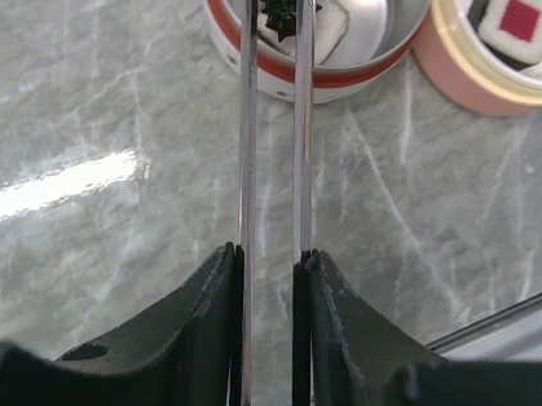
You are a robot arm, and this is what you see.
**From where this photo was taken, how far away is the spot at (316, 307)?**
About 0.112 m

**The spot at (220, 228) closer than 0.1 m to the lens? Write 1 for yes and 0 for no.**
0

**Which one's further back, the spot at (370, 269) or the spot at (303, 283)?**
The spot at (370, 269)

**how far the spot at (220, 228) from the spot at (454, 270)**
About 0.140 m

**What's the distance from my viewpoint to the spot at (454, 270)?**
About 0.295 m

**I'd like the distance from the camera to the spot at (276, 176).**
About 0.283 m

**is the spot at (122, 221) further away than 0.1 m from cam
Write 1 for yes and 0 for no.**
1

